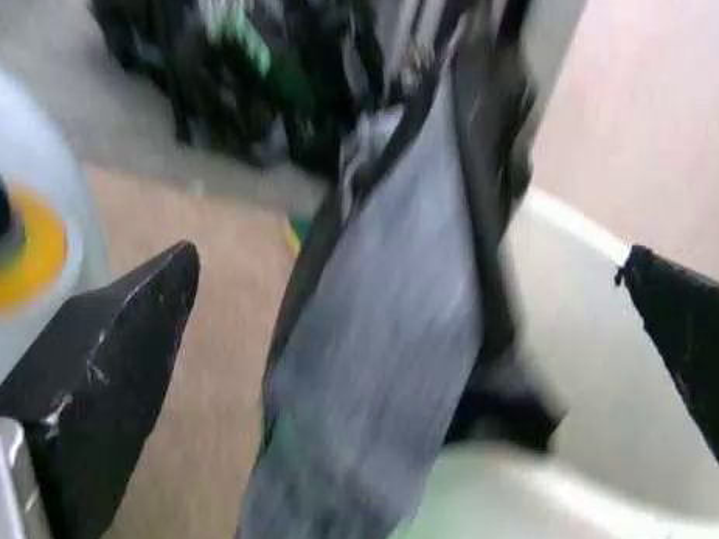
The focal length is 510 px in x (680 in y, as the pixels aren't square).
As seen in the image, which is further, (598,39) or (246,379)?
(598,39)

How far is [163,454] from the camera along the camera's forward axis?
47.3 cm

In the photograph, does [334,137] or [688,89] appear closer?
[688,89]

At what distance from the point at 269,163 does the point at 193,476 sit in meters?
0.586

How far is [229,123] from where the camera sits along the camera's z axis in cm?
95.9

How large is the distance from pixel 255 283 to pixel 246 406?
0.190m

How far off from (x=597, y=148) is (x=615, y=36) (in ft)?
0.413

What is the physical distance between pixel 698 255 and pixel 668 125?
137 millimetres

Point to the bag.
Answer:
(392,339)

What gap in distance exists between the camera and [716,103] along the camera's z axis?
0.566 metres

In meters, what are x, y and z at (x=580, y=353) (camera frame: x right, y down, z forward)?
(0.163, 0.046, 0.375)

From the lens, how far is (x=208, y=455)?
492 mm

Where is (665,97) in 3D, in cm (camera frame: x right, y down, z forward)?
(38.9, -16.5, 63.5)

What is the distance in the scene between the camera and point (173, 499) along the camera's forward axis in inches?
17.56

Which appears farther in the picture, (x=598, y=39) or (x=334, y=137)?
(x=334, y=137)

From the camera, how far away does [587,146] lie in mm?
760

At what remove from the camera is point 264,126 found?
964mm

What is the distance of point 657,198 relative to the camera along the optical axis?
62.6cm
